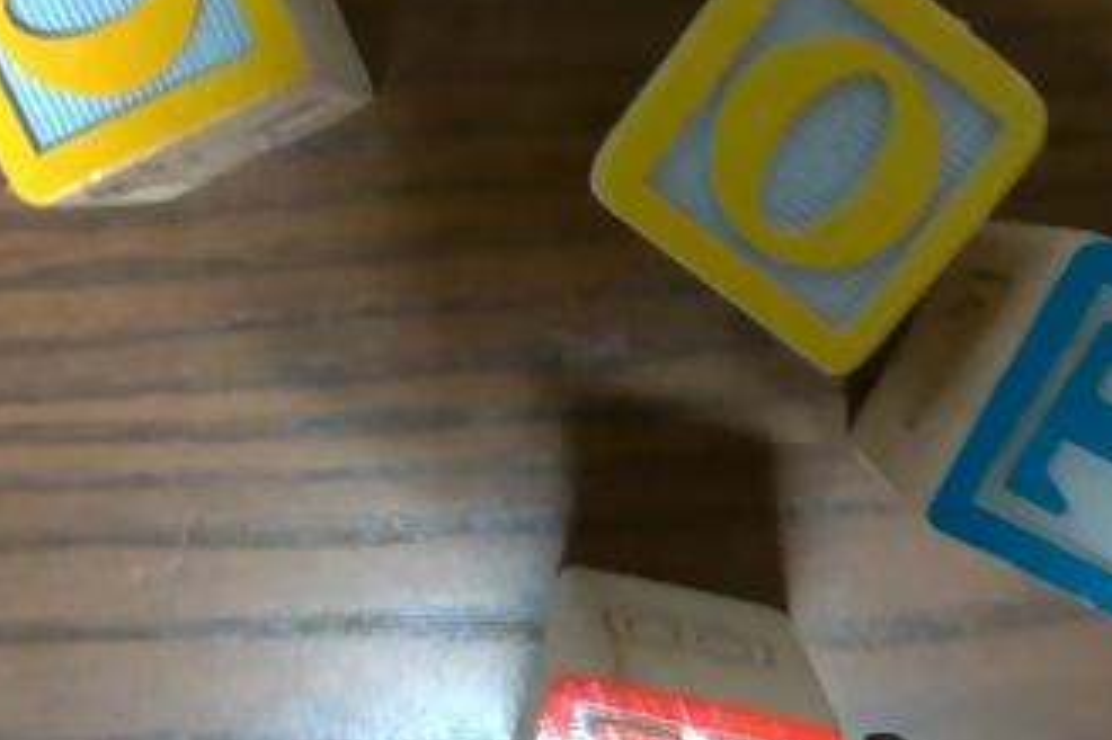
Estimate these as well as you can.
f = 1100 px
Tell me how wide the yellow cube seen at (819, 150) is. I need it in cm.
3.0 cm
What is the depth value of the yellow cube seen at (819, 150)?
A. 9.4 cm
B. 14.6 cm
A
